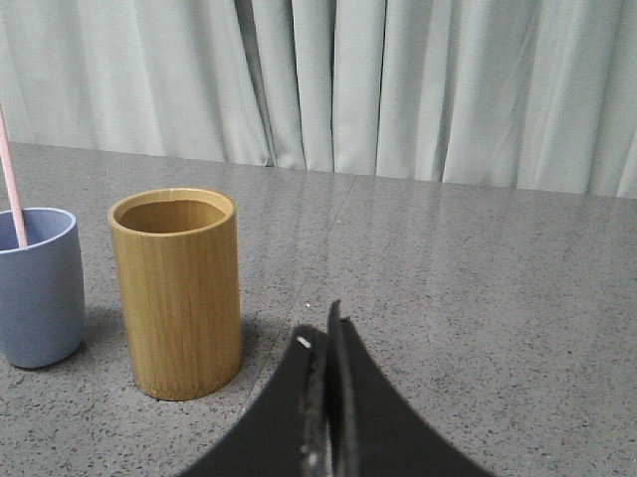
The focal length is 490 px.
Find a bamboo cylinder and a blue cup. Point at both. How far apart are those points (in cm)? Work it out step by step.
Bamboo cylinder: at (177, 290), depth ≈ 30.9 cm
Blue cup: at (37, 284), depth ≈ 34.1 cm
Offset across the image ≈ 10.5 cm
Depth offset = 34.1 − 30.9 = 3.2 cm
Distance = √(offset across the image² + depth offset²) = √(10.5² + 3.2²) = 11.0 cm
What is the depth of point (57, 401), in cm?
34.3
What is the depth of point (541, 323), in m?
0.441
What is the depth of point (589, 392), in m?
0.363
